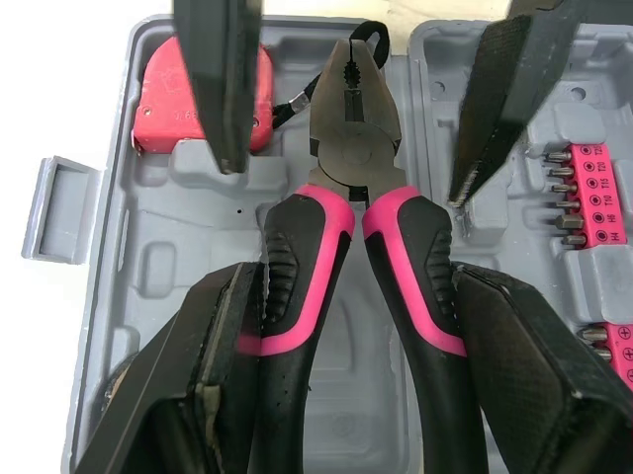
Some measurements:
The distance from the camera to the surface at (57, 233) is 139 millimeters.
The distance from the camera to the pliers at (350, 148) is 105 millimeters.
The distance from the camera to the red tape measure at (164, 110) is 161 millimeters.
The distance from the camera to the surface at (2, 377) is 156 millimeters.
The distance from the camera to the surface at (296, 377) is 76 millimeters.
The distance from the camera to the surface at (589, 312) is 149 millimeters.
